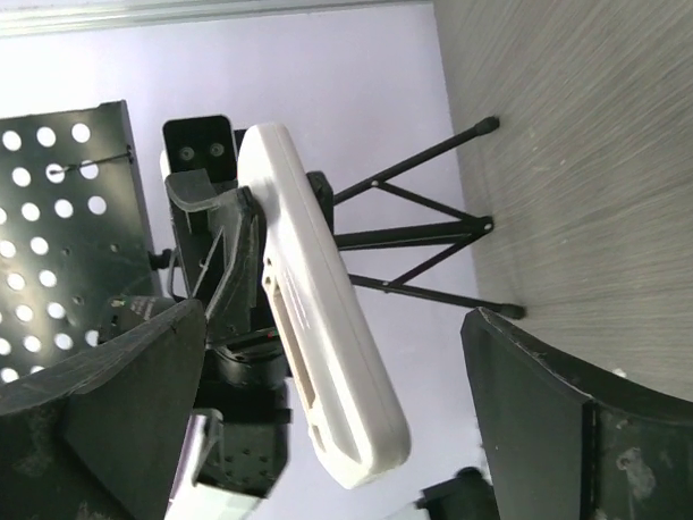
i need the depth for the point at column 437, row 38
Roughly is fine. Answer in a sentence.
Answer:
From the lens, the point at column 437, row 38 is about 84 cm away.
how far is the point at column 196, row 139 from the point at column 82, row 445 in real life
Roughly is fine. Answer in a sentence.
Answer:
The point at column 82, row 445 and the point at column 196, row 139 are 25 cm apart.
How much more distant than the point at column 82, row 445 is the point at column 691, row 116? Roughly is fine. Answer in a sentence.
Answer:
The difference in camera distance, the point at column 691, row 116 minus the point at column 82, row 445, is 21 cm.
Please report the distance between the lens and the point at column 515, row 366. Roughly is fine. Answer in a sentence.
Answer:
From where the picture was taken, the point at column 515, row 366 is about 10 cm away.
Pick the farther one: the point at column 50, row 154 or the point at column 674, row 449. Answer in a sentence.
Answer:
Depth comparison of the point at column 50, row 154 and the point at column 674, row 449: the farther is the point at column 50, row 154.
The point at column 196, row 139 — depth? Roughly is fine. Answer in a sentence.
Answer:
Looking through the camera, the point at column 196, row 139 is about 29 cm away.
